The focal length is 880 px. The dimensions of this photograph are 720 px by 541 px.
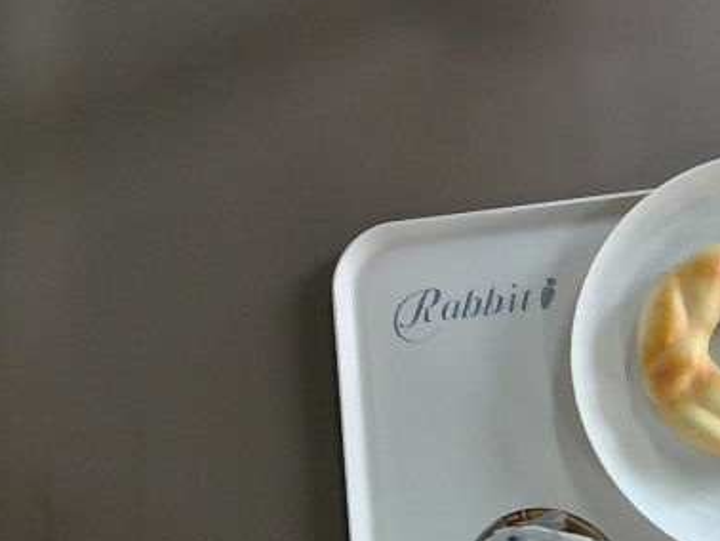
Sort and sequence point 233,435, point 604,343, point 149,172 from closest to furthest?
point 604,343 → point 233,435 → point 149,172

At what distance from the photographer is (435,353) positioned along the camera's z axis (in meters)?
0.459

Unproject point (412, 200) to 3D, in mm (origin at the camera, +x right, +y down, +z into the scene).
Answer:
(29, -38, 483)

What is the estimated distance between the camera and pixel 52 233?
52.6 centimetres

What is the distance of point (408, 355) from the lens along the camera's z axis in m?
0.462

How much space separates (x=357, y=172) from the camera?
49.4 cm

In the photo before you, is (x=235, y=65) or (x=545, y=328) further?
(x=235, y=65)

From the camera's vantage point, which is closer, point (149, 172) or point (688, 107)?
point (688, 107)

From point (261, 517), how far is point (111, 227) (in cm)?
18.5

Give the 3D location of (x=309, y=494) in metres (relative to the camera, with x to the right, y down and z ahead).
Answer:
(-0.026, 0.116, 0.458)

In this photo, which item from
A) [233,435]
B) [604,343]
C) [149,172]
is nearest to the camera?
[604,343]

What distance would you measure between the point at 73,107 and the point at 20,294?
114 mm

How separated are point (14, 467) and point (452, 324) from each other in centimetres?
25.1

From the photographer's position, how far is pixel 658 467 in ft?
1.369

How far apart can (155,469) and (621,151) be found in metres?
0.302

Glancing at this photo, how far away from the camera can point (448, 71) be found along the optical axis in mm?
496

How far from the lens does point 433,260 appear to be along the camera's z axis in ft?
1.546

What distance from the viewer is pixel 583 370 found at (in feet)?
1.394

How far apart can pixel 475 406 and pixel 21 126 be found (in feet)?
1.036

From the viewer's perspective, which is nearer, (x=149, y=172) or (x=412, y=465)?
(x=412, y=465)

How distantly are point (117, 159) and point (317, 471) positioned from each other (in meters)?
0.216

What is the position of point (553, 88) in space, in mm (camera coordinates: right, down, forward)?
(106, -100, 480)

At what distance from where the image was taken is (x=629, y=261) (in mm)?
436
